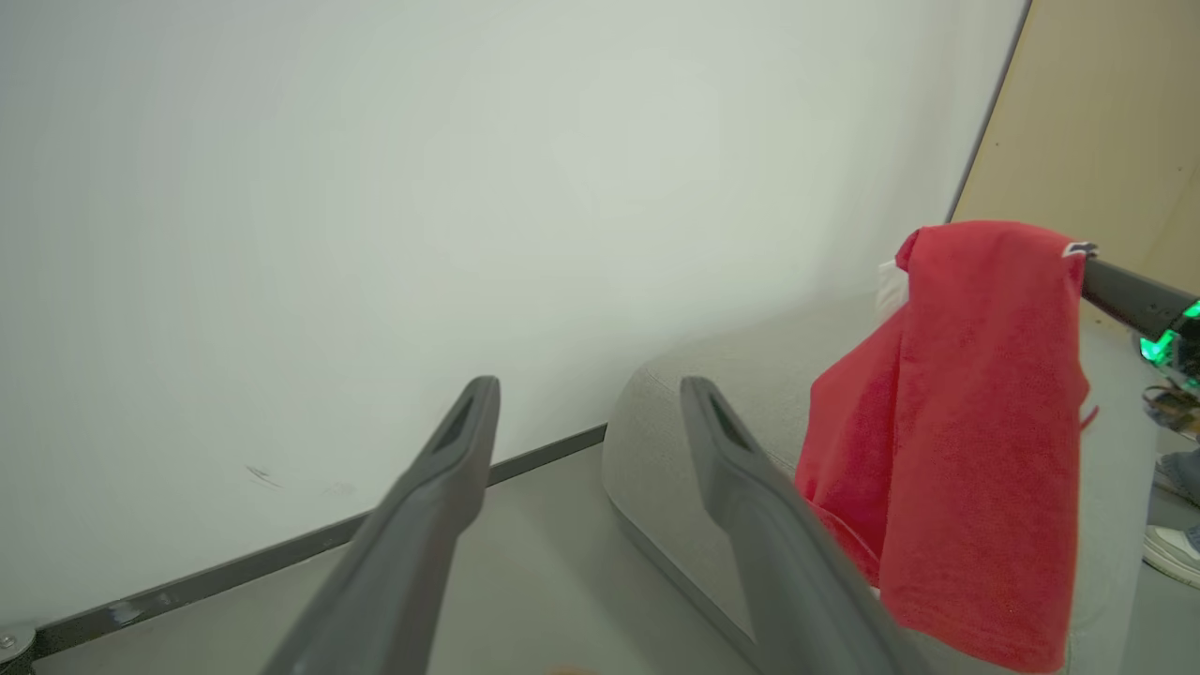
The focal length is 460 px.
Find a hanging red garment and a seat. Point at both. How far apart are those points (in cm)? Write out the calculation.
Hanging red garment: at (975, 422), depth ≈ 24.6 cm
Seat: at (663, 450), depth ≈ 62.1 cm
Offset in the image plane ≈ 15.2 cm
Depth offset = 62.1 - 24.6 = 37.5 cm
Total distance = sqrt(offset in the image plane^2 + depth offset^2) = sqrt(15.2^2 + 37.5^2) = 40.5 cm
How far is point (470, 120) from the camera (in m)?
0.620
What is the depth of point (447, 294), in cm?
70.2
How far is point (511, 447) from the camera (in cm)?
90.0
